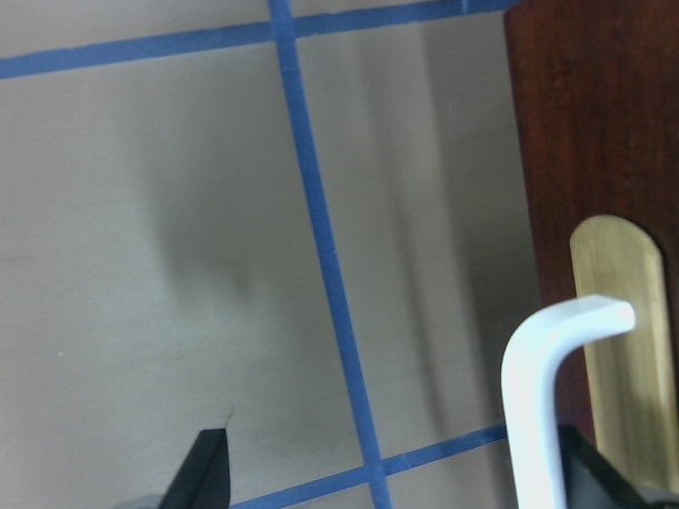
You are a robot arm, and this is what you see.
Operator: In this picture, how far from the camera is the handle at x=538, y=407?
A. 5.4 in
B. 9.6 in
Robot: A
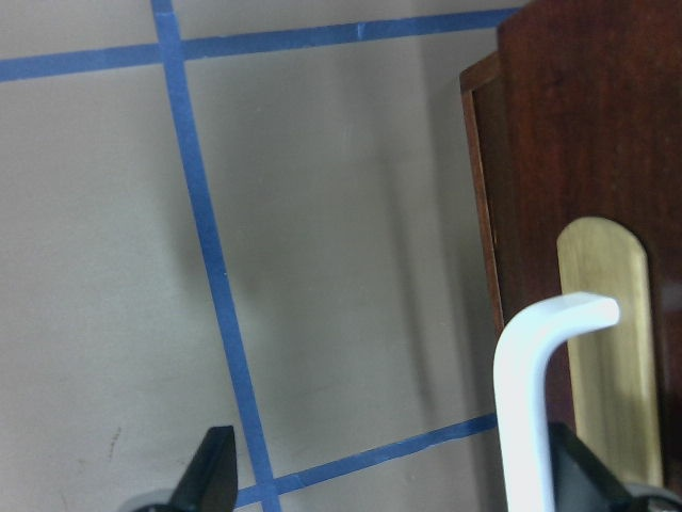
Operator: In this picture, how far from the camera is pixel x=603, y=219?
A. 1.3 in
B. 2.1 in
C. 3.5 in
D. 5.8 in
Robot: D
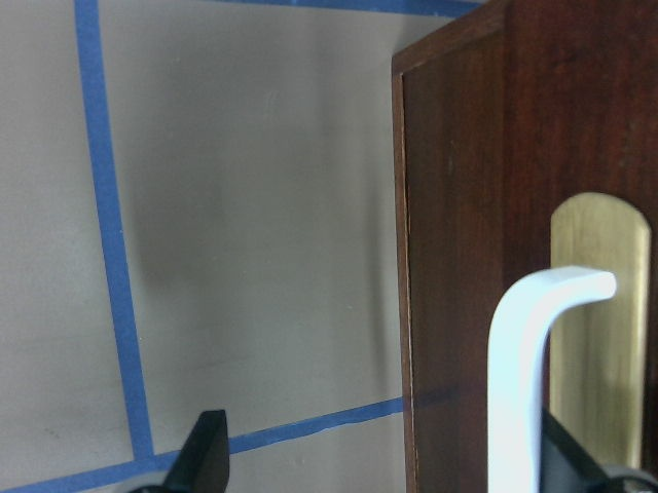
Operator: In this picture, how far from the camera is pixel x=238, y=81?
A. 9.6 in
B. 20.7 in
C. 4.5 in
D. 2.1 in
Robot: A
